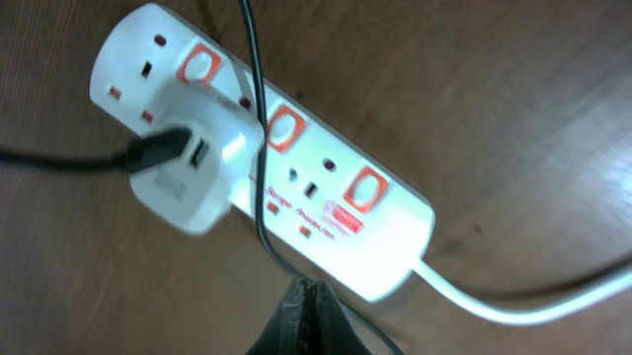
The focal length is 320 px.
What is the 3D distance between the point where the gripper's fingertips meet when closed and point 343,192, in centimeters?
8.3

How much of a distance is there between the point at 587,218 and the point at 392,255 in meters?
0.112

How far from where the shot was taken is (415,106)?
0.585 ft

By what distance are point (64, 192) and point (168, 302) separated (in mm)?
115

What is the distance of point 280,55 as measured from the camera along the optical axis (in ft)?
0.603

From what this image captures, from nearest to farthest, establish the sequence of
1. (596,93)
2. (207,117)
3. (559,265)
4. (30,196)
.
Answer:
(207,117) → (596,93) → (559,265) → (30,196)

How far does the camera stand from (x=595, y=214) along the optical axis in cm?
17.7

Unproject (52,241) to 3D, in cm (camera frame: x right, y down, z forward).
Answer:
(-21.0, 5.2, 25.6)

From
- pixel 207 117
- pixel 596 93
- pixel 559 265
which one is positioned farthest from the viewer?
pixel 559 265

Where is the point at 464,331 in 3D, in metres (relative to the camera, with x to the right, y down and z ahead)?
(0.101, 0.104, 0.211)

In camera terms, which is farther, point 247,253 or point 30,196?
point 30,196

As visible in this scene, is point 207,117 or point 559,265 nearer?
point 207,117

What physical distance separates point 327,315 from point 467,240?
0.154m

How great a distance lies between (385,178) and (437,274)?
70 millimetres

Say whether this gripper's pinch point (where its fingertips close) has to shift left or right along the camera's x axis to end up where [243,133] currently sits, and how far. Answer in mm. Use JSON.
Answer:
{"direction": "left", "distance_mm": 32}

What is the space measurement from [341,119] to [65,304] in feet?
0.929

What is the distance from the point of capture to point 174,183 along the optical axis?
0.150 metres

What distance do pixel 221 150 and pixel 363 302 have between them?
145 millimetres

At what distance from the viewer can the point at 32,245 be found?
26.1 cm

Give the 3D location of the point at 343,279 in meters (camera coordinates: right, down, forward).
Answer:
(0.018, 0.061, 0.189)

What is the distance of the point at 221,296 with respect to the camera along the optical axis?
0.239m

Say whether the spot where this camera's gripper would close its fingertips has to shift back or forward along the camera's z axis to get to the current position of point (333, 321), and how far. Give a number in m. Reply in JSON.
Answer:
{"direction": "back", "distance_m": 0.029}

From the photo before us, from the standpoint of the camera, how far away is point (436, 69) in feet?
0.562

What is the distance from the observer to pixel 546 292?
194mm

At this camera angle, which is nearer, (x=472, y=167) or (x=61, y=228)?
(x=472, y=167)

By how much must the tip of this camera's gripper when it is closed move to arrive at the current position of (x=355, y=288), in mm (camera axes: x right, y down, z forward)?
(25, 32, 94)

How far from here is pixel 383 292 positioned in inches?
7.38
